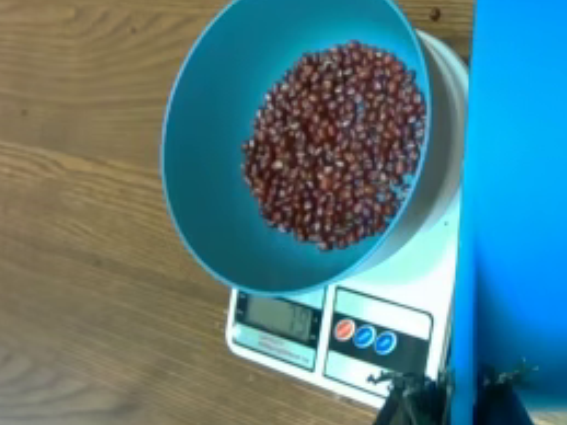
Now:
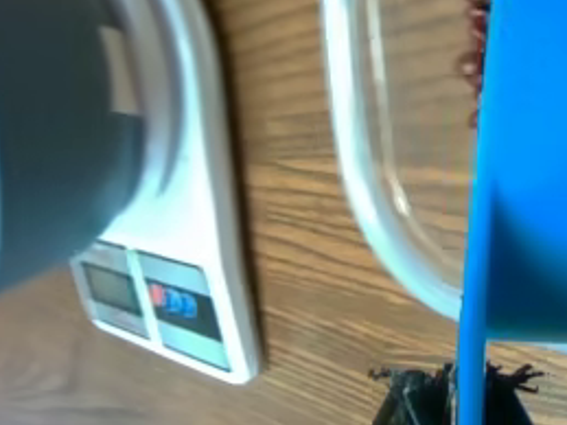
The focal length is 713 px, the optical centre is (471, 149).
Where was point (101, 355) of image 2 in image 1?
[194, 381]
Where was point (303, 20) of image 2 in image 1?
out of view
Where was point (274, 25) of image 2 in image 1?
hidden
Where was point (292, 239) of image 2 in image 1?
hidden
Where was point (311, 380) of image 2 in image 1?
out of view
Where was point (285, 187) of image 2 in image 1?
hidden
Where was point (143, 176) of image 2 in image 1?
[417, 228]
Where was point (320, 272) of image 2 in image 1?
hidden
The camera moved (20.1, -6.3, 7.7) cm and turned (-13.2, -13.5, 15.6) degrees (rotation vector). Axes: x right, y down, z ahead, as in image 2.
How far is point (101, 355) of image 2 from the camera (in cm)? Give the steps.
Match in image 1: (194, 381)
Lens distortion: small
With the camera's turn undone = (194, 381) rotated by (13.2, 13.5, -15.6) degrees = (425, 240)
Disparity in x = 425 - 101 = 324 px
Pixels from centre = 425 - 471 = -46 px
Depth = (focal length * move right - pixels from centre * move ahead) / disparity = (713 * 20.1 - (-46) * 7.7) / 324 = (14331.3 - (-354.2)) / 324 = 14685.5 / 324 = 45.3 cm
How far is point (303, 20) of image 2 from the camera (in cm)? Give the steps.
Match in image 1: out of view, so can't triangulate
Estimated depth: about 28.5 cm
